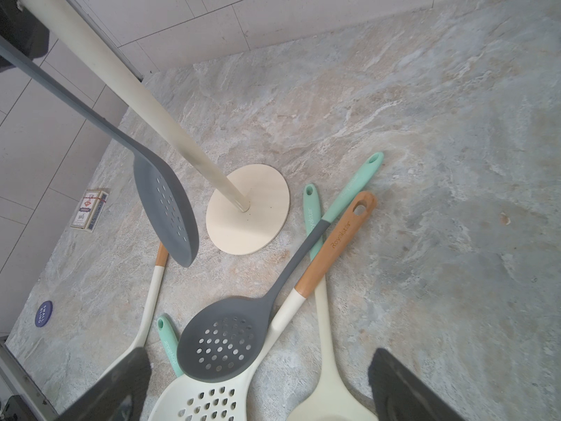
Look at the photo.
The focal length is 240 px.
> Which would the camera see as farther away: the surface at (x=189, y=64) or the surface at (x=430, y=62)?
The surface at (x=189, y=64) is the farther one.
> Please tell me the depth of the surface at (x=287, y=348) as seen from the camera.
That's 27.0 cm.
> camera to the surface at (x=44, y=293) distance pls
I'd estimate 46.5 cm.
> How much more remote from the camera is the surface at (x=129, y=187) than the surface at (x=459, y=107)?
18.5 cm.
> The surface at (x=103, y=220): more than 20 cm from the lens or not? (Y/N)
Y.
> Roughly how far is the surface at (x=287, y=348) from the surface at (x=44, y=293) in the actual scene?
I'd say 56.6 cm.
